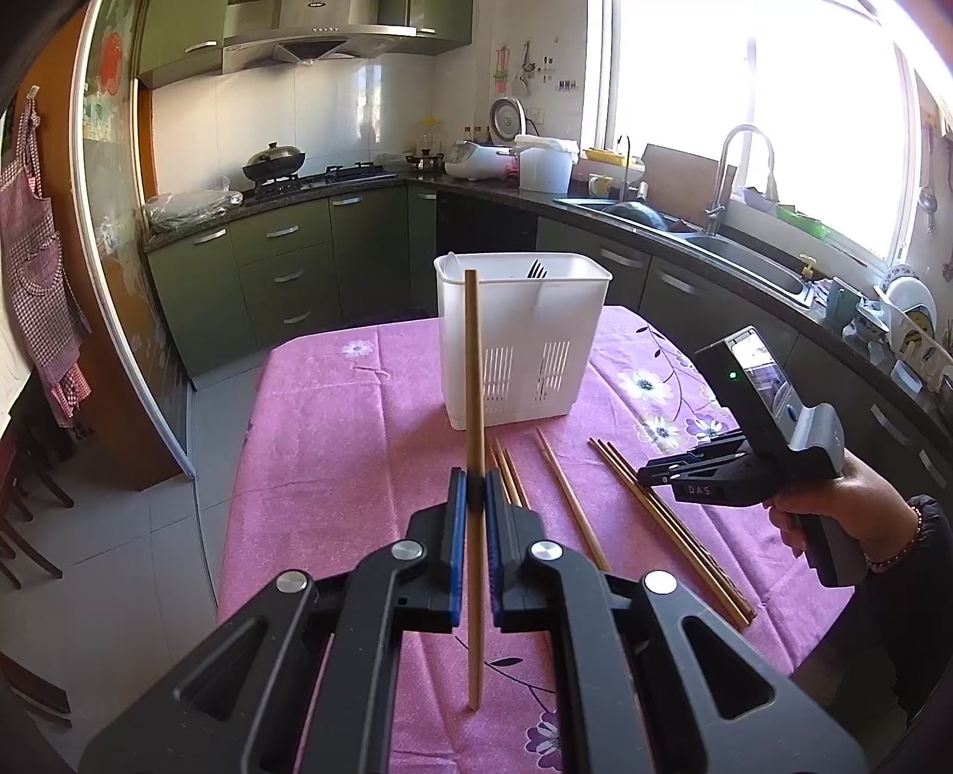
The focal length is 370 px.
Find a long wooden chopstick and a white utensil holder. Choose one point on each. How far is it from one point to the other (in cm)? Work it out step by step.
Long wooden chopstick: pixel (474, 381), depth ≈ 13.3 cm
White utensil holder: pixel (525, 352), depth ≈ 31.1 cm
Offset across the image ≈ 5.3 cm
Depth offset = 31.1 - 13.3 = 17.8 cm
Total distance = √(offset across the image² + depth offset²) = √(5.3² + 17.8²) = 18.6 cm
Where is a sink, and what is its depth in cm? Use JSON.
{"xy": [715, 239], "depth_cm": 91.0}
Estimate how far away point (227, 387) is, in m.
1.488
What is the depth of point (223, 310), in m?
1.368
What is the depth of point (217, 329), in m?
1.398
